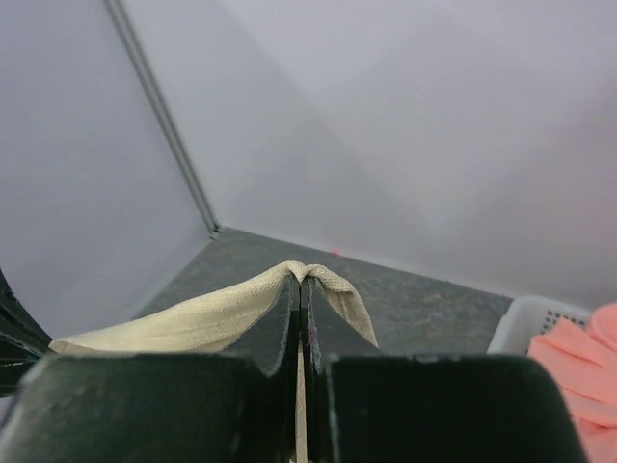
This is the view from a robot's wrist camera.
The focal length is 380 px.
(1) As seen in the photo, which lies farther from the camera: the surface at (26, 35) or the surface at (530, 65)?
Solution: surface at (26, 35)
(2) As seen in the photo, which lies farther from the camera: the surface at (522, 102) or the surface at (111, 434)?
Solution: surface at (522, 102)
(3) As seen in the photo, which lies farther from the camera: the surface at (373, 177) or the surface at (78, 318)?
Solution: surface at (78, 318)
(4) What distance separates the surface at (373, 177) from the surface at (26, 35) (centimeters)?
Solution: 68.3
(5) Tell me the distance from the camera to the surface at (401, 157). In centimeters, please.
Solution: 68.1
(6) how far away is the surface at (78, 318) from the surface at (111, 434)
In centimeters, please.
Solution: 98.3
